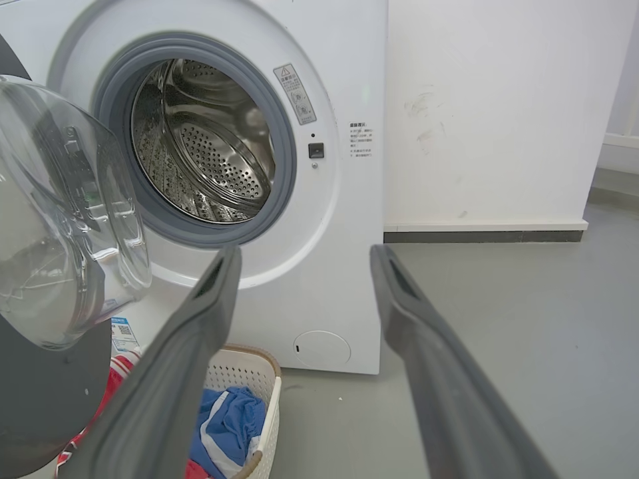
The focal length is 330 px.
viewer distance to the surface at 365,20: 38.4 cm.
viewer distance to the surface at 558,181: 101.7 cm.
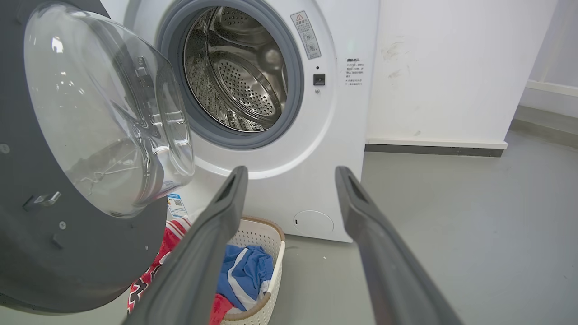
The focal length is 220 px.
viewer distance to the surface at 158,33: 47.1 cm.
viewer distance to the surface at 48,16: 22.3 cm.
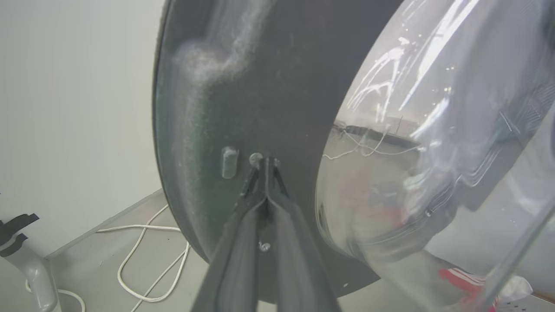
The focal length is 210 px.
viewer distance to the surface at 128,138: 75.4 cm.
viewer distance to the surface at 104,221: 78.0 cm.
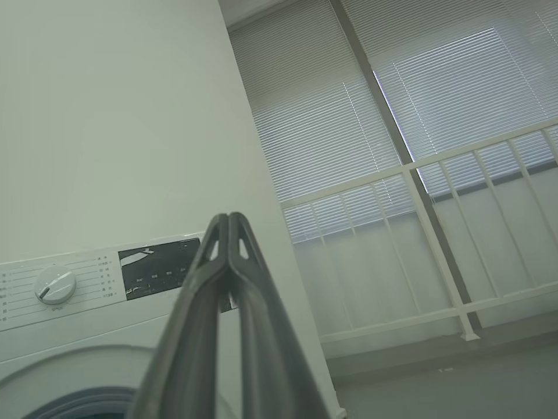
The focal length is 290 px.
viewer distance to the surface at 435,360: 148.6 cm.
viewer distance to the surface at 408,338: 168.4 cm.
